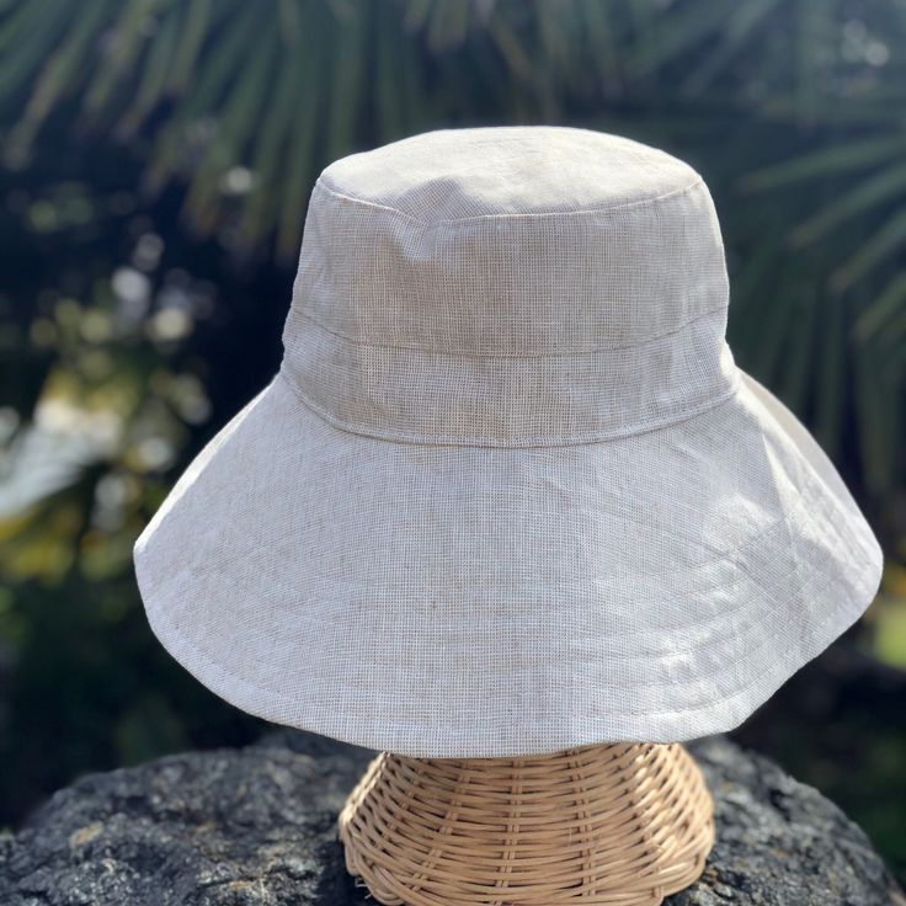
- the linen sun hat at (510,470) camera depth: 71 cm.
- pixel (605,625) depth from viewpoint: 69 cm.
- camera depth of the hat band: 72 cm.
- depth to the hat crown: 71 cm.
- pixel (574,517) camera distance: 70 cm.
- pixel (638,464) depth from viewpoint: 72 cm.
